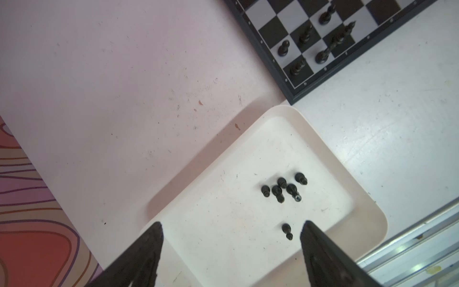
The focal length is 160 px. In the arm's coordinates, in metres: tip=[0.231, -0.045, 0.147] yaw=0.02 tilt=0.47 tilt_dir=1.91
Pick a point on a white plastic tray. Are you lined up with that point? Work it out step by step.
White plastic tray: pixel (227, 246)
Going straight down, the gripper lands at: (244, 177)
Error right in the picture ~ -0.025 m
Error up in the picture ~ -0.100 m
Picture right, in the arm's axes = (cos(yaw), sin(yaw)) = (cos(0.02), sin(0.02)) = (1.000, 0.020)
Picture up, in the arm's axes = (-sin(yaw), cos(yaw)) = (-0.020, 1.000)
Move = error right * picture right + error up * picture up = -0.025 * (1.000, 0.020) + (-0.100) * (-0.020, 1.000) = (-0.023, -0.101) m
Goal = tip + move = (0.231, -0.045) + (-0.023, -0.101) = (0.208, -0.146) m
Distance to move = sqrt((-0.023)**2 + (-0.101)**2) = 0.104 m
Lined up (within 0.02 m)? 0.104 >= 0.02, so no
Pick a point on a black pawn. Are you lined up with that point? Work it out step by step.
Black pawn: pixel (282, 51)
Going straight down, the gripper lands at: (244, 177)
Error right in the picture ~ 0.049 m
Error up in the picture ~ 0.151 m
Picture right, in the arm's axes = (cos(yaw), sin(yaw)) = (cos(0.02), sin(0.02)) = (1.000, 0.020)
Picture up, in the arm's axes = (-sin(yaw), cos(yaw)) = (-0.020, 1.000)
Move = error right * picture right + error up * picture up = 0.049 * (1.000, 0.020) + 0.151 * (-0.020, 1.000) = (0.046, 0.152) m
Goal = tip + move = (0.231, -0.045) + (0.046, 0.152) = (0.277, 0.107) m
Distance to move = sqrt(0.046**2 + 0.152**2) = 0.159 m
Lined up (within 0.02 m)? 0.159 >= 0.02, so no
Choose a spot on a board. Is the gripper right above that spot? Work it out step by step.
Board: pixel (273, 21)
Going straight down, the gripper lands at: (244, 177)
Error right in the picture ~ 0.038 m
Error up in the picture ~ 0.188 m
Picture right, in the arm's axes = (cos(yaw), sin(yaw)) = (cos(0.02), sin(0.02)) = (1.000, 0.020)
Picture up, in the arm's axes = (-sin(yaw), cos(yaw)) = (-0.020, 1.000)
Move = error right * picture right + error up * picture up = 0.038 * (1.000, 0.020) + 0.188 * (-0.020, 1.000) = (0.034, 0.189) m
Goal = tip + move = (0.231, -0.045) + (0.034, 0.189) = (0.265, 0.144) m
Distance to move = sqrt(0.034**2 + 0.189**2) = 0.192 m
Lined up (within 0.02 m)? 0.192 >= 0.02, so no
